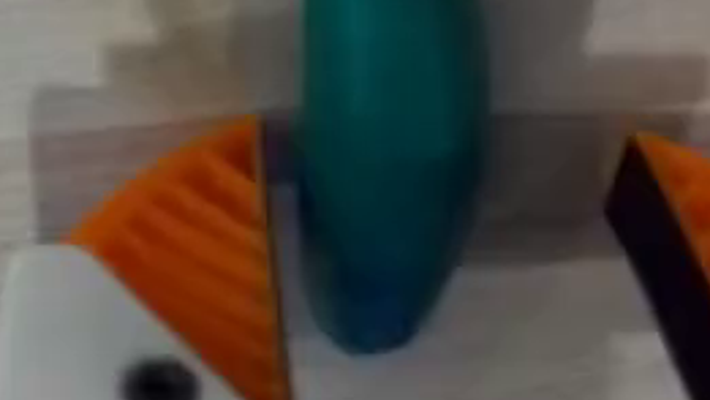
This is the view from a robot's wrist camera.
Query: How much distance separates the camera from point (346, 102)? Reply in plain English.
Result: Maybe 163 mm.
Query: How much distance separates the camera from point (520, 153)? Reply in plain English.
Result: Maybe 206 mm.
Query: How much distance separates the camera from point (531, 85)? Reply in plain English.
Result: Maybe 200 mm.
